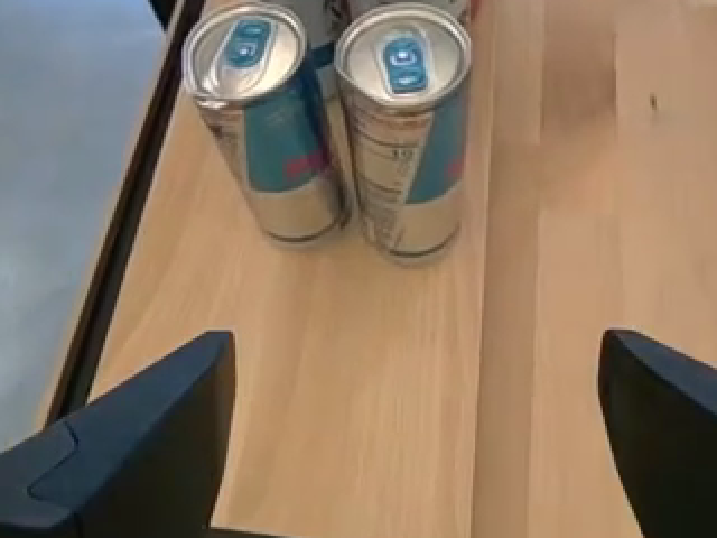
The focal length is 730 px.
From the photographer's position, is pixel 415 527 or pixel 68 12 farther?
pixel 68 12

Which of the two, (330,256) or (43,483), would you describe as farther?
(330,256)

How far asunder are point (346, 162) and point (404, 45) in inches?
4.55

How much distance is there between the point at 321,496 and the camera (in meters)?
0.335

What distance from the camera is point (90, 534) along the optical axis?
6.1 centimetres

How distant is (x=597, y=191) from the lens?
0.441 m

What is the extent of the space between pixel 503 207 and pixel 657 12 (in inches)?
7.55

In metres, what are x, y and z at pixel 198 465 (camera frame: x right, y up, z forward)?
(-0.019, -0.024, 0.088)

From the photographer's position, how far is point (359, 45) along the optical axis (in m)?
0.281

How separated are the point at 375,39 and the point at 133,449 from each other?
0.787 ft

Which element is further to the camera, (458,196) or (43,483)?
(458,196)

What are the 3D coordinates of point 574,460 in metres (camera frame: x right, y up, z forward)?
(0.109, -0.097, 0.375)

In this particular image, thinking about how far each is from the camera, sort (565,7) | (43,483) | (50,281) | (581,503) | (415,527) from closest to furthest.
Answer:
(43,483) → (415,527) → (581,503) → (565,7) → (50,281)

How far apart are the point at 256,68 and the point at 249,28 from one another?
0.069 ft

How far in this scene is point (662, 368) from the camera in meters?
0.091

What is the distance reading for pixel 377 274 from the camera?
381 millimetres

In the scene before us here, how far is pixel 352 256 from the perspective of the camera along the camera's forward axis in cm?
38.7

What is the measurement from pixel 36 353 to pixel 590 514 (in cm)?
124.3

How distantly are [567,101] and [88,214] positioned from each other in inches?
48.79

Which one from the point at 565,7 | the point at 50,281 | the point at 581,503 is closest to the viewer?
the point at 581,503

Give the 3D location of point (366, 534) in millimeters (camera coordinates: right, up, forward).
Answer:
(3, -117, 326)

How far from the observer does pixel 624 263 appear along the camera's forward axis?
41.9 centimetres

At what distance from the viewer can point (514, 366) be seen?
1.309 feet
